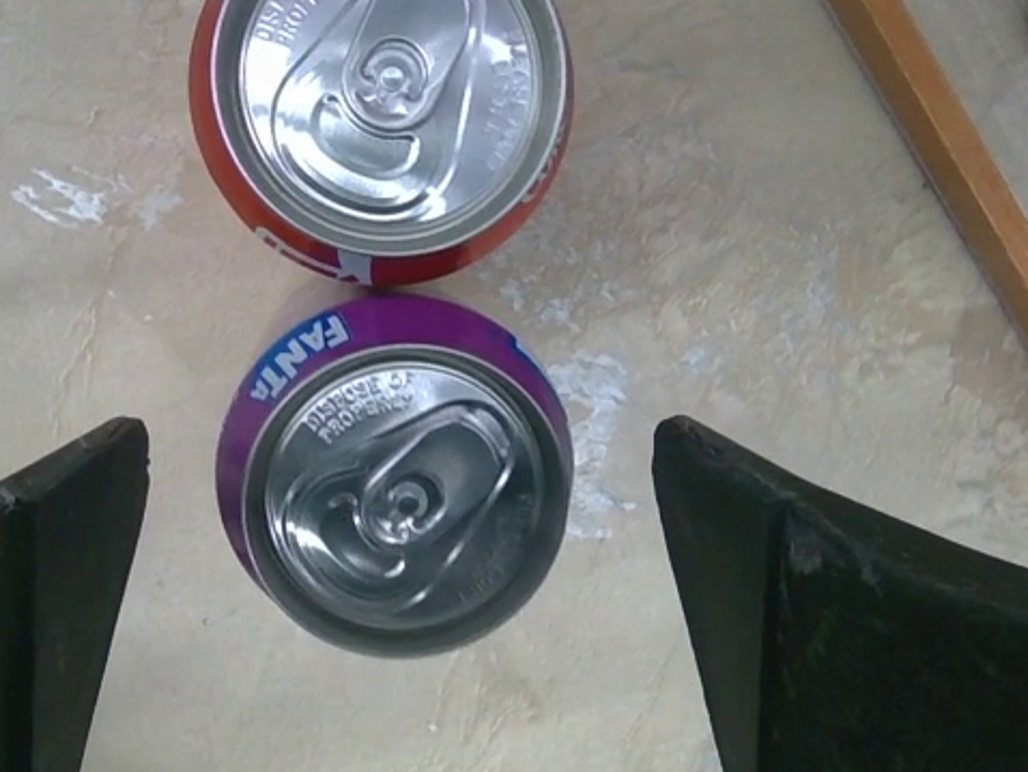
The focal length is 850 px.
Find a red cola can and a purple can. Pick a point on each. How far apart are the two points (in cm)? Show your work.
Red cola can: at (381, 61), depth ≈ 12.6 cm
Purple can: at (396, 469), depth ≈ 13.6 cm
Difference across the image ≈ 6.3 cm
Depth difference = 13.6 − 12.6 = 1.0 cm
Distance = √(difference across the image² + depth difference²) = √(6.3² + 1.0²) = 6.4 cm
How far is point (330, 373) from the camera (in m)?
0.135
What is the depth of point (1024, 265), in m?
0.236
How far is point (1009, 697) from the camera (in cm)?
6.1
